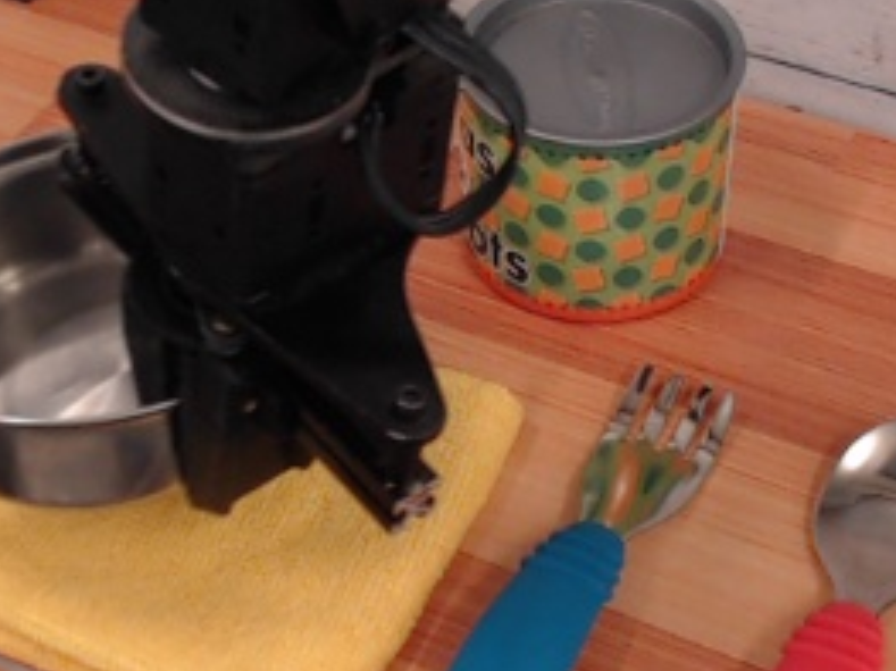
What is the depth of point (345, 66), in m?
0.324
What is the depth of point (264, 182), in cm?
32.8
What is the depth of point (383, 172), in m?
0.349
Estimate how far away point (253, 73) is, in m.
0.310
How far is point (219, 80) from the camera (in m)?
0.317
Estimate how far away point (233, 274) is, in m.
0.344
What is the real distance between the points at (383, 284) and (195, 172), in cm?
4.0
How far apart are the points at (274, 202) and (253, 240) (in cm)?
0.8
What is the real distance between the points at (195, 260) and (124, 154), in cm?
2.9
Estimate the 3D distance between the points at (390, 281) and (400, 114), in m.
0.032
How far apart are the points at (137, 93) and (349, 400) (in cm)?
6.1
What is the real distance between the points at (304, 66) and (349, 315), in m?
0.053
